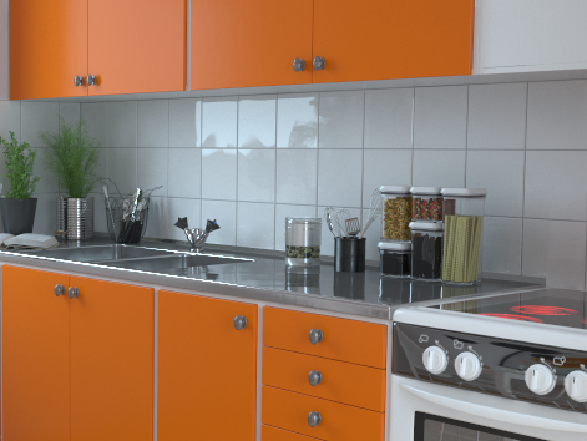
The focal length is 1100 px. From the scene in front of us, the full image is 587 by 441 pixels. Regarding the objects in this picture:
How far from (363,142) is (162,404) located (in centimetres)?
104

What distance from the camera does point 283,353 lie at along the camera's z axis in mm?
2877

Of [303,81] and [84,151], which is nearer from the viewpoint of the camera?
[303,81]

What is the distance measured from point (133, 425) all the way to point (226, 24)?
1261mm

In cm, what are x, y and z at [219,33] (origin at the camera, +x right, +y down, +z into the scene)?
(-23, -58, 344)

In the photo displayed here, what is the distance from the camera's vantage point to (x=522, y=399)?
2.39m

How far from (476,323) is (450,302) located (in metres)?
0.25

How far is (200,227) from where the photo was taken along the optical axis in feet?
13.3

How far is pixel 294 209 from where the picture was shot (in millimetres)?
3746

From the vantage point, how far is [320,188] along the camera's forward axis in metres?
3.66

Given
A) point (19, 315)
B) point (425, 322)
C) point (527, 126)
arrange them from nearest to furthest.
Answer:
point (425, 322)
point (527, 126)
point (19, 315)

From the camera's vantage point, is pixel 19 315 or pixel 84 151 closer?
pixel 19 315

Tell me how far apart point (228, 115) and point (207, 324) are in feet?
3.60

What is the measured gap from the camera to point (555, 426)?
2316mm

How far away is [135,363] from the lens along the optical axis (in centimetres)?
330

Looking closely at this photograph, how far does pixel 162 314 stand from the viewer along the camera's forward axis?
3.20 meters

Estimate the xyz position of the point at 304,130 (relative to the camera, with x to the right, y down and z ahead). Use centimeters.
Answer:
(3, -30, 370)

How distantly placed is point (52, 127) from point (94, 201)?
1.19 ft

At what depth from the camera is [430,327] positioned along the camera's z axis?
8.47ft

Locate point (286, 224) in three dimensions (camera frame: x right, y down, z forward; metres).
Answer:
(-0.03, 0.01, 3.49)

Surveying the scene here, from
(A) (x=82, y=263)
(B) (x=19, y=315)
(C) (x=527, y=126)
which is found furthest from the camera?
(B) (x=19, y=315)

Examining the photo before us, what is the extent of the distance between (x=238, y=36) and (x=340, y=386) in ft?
3.91

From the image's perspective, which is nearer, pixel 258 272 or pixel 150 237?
pixel 258 272
